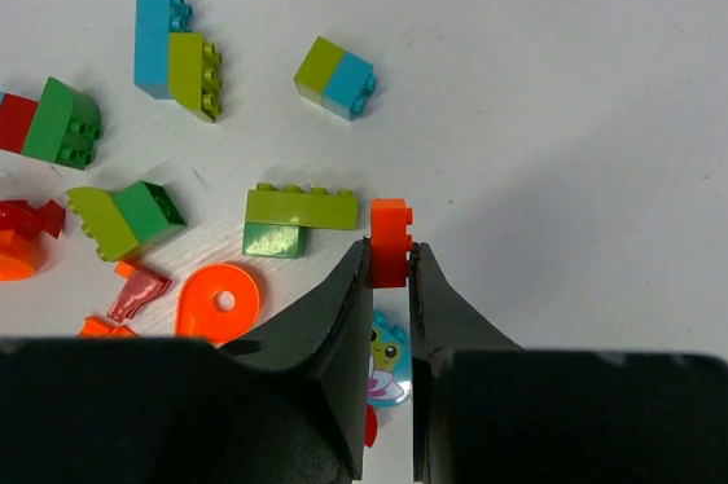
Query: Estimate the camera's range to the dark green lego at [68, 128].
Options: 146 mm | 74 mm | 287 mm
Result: 287 mm
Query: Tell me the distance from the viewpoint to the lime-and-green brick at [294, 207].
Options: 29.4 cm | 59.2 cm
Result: 29.4 cm
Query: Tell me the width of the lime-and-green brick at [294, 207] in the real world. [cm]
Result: 2.0 cm
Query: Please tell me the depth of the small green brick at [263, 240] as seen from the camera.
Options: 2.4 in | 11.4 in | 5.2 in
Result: 11.4 in
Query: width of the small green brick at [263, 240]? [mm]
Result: 18 mm
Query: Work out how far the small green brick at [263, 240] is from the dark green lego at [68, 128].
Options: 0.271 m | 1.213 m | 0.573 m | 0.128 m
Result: 0.128 m
